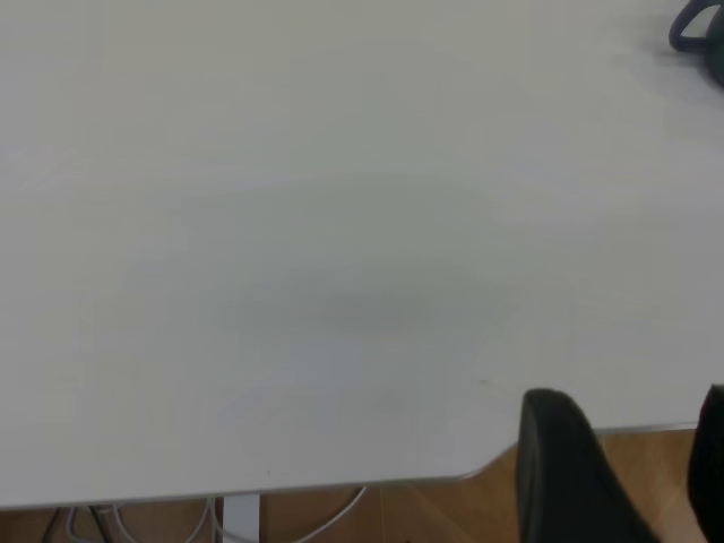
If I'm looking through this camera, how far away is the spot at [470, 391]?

45.2 cm

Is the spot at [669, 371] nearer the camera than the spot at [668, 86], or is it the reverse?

the spot at [669, 371]

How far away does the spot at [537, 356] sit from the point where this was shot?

46.3 cm

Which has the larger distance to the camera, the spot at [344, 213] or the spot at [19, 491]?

the spot at [344, 213]

